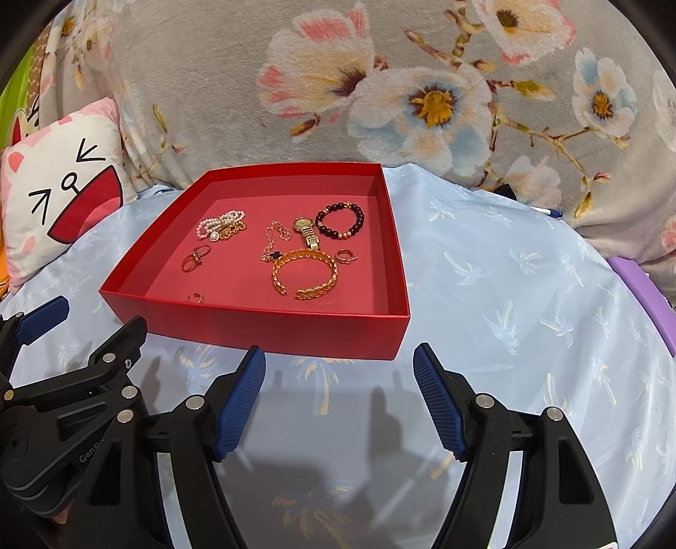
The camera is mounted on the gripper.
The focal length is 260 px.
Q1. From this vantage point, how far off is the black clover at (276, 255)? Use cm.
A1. 24.5 cm

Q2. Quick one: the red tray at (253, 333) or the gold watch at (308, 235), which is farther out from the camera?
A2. the gold watch

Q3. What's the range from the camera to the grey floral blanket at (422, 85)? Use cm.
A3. 27.1 cm

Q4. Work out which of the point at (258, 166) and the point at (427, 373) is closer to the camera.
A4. the point at (427, 373)

